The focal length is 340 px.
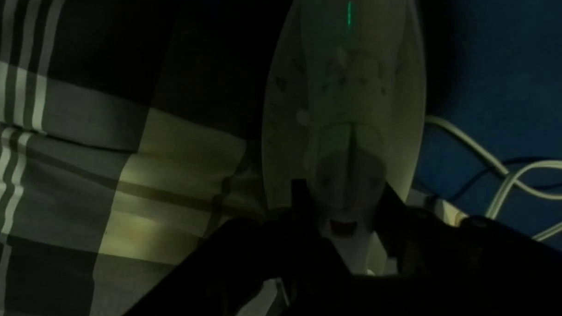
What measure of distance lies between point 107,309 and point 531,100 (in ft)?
1.267

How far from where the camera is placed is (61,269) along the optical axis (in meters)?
0.262

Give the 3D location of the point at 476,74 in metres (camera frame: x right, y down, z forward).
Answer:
(0.148, -0.064, 0.259)

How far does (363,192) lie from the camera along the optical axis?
0.135 m

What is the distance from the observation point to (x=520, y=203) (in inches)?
12.27

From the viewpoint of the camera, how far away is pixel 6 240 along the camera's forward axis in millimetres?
247

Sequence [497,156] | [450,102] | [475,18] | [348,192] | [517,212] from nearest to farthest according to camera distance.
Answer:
[348,192], [475,18], [450,102], [497,156], [517,212]

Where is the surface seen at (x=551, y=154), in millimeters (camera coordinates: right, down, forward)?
(235, -3, 296)

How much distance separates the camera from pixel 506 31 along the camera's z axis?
25.0 cm

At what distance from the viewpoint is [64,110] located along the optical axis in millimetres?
218

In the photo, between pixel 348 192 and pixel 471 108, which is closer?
pixel 348 192

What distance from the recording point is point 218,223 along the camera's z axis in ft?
0.905

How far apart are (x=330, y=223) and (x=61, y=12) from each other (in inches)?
7.73

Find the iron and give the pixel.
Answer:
(347,86)

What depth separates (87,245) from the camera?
0.260 m

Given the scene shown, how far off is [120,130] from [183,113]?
0.142ft

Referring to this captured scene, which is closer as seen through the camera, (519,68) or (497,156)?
(519,68)

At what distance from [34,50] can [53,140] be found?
5.9 centimetres
